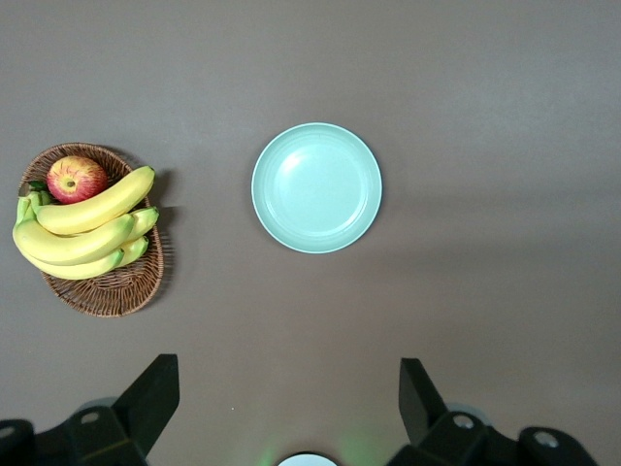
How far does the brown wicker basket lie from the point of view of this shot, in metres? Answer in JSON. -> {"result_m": 0.626}
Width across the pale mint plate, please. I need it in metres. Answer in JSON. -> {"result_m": 0.200}
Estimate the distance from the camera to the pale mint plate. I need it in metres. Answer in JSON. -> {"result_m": 0.591}
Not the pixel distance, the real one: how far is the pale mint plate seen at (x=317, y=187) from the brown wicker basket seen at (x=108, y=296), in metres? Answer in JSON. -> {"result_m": 0.394}
